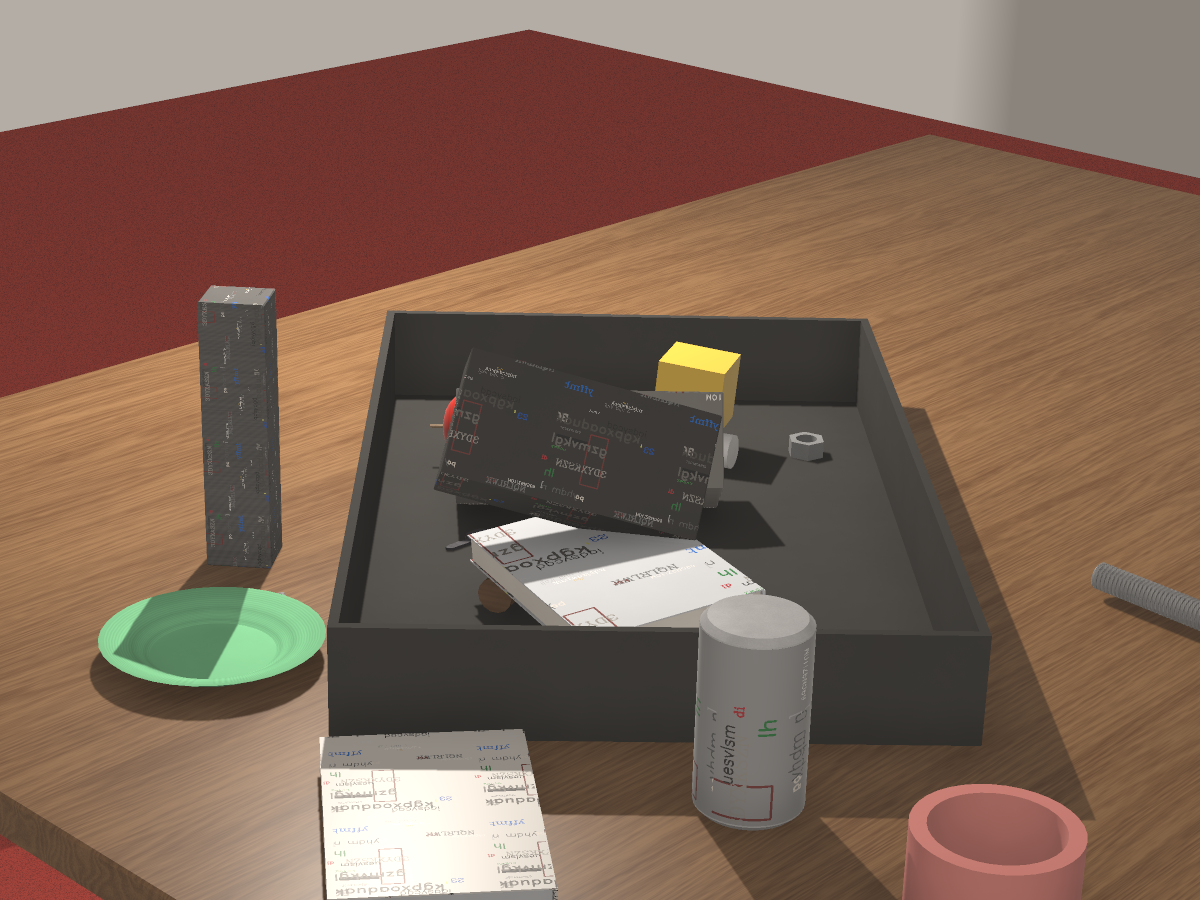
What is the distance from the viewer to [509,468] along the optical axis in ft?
5.253

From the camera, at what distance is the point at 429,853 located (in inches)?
51.75

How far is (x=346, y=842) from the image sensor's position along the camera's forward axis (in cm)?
132.3

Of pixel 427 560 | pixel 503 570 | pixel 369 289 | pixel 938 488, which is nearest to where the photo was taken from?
pixel 503 570

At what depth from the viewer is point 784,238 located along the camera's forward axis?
248.3 cm

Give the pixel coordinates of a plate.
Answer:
[211,636]

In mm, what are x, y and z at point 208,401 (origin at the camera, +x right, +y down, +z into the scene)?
(-269, -33, 1651)

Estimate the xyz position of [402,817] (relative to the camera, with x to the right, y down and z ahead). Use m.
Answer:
(-0.111, 0.206, 1.349)

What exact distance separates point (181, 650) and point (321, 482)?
305 millimetres

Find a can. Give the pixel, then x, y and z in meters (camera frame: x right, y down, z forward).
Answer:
[753,711], at (0.086, 0.146, 1.346)

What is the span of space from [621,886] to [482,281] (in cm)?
108.7

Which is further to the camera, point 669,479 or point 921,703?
point 669,479

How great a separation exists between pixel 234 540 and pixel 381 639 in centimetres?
28.0

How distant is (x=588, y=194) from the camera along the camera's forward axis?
599.4 cm

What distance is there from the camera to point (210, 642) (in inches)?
62.04

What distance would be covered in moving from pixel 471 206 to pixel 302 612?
14.202 ft

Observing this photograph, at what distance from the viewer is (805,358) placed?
6.608 feet

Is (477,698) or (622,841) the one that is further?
(477,698)

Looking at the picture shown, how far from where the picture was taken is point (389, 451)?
1.899m
